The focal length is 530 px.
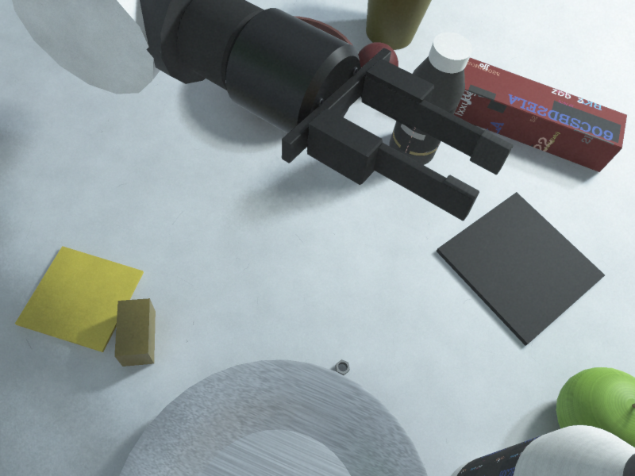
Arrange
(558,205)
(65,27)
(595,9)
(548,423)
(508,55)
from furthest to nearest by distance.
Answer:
(595,9) → (508,55) → (558,205) → (548,423) → (65,27)

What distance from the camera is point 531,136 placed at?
50.9 centimetres

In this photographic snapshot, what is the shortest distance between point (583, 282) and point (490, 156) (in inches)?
8.64

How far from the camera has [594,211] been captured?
0.489 meters

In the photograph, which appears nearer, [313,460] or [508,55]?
[313,460]

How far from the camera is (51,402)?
0.362m

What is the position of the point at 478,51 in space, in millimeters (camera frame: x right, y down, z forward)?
(176, -204, 581)

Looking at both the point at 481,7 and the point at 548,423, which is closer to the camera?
the point at 548,423

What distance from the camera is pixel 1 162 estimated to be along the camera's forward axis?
451 millimetres

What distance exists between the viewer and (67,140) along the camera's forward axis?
469mm

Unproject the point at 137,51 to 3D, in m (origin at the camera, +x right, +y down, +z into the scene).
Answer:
(-0.110, -0.114, 0.325)

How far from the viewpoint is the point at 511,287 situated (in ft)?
1.429

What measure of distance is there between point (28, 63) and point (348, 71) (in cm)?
36.7

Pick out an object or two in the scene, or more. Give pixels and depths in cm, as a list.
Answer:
- tile [521,266]: 44.6 cm
- block [135,332]: 36.6 cm
- bottle [444,94]: 41.7 cm

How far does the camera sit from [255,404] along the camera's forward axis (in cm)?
36.4

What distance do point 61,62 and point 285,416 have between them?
285 mm

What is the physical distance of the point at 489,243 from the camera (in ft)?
1.491

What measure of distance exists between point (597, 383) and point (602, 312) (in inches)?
4.11
